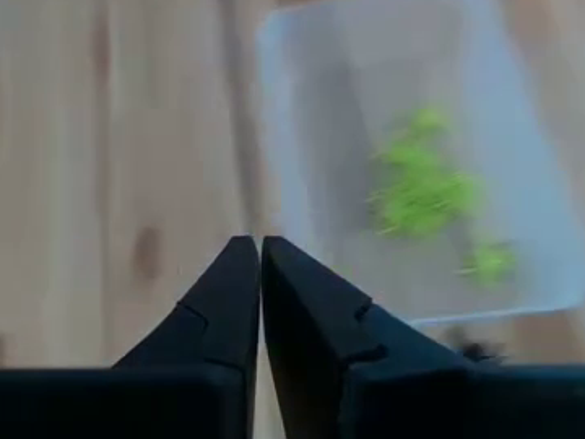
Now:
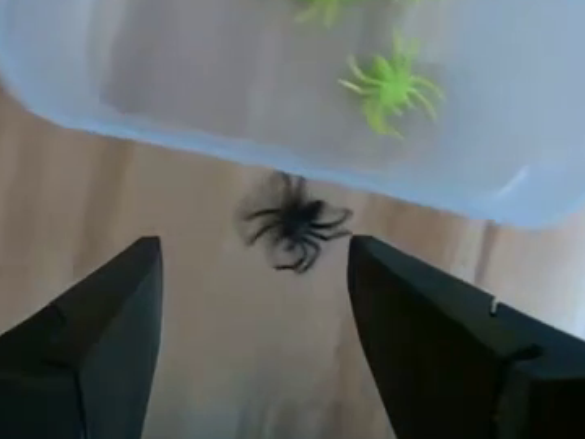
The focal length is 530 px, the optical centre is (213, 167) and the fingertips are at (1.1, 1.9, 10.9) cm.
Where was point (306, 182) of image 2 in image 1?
[463, 330]
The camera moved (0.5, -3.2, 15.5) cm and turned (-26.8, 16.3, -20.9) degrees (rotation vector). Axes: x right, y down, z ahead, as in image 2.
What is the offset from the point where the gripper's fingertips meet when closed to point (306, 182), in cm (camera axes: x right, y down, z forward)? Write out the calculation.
In image 1: (463, 330)
Lens distortion: small
With the camera's turn undone = (463, 330) rotated by (26.8, -16.3, 20.9) degrees = (267, 121)
Disparity in y = 121 - 182 = -61 px
Pixels from centre = 121 - 167 = -46 px
Depth = (focal length × move down - pixels from centre × move ahead) / disparity = (530 × (-3.2) - (-46) × 15.5) / (-61) = (-1696 - (-713)) / (-61) = -983 / (-61) = 16.1 cm
Right of the camera = (x - centre x) × depth / focal length = (306 - 213) × 16.1 / 530 = 2.8 cm
Down from the camera = (y - centre y) × depth / focal length = (182 - 167) × 16.1 / 530 = 0.5 cm
From the fingertips = (right, down, depth) - fingertips = (2.8, 0.5, 16.1) - (1.1, 1.9, 10.9) = (1.7, -1.4, 5.2) cm
Would closing now pinch that exact spot? no
